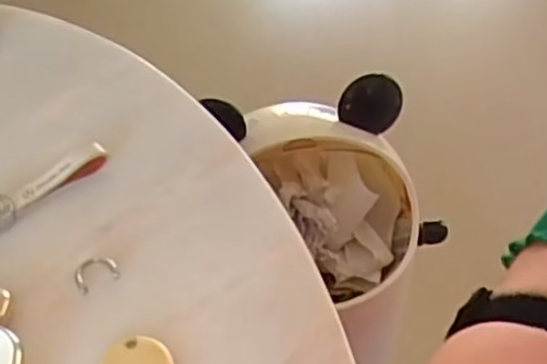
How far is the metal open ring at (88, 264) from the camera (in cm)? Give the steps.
Opposite edges: (74, 282), (115, 262)
Actual size ≈ 2.7 cm
Size in pixels = √((115 − 74)² + (282 − 262)²) = 46 px
Focal length ≈ 700 px
Distance = focal length × actual size ÷ size in pixels = 700 × 2.7 ÷ 46 = 41.1 cm
